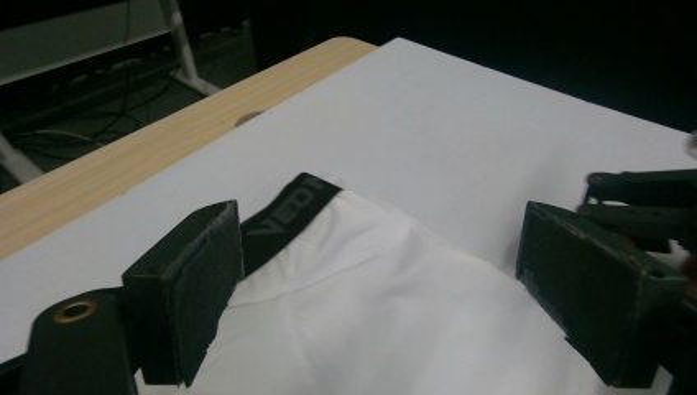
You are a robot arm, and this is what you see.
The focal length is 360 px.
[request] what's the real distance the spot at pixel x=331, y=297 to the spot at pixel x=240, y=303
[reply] It comes to 5.1 centimeters.
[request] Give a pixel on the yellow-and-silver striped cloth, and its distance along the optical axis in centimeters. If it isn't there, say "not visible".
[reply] not visible
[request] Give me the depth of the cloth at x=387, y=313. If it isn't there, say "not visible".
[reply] 20.5 centimeters or so.
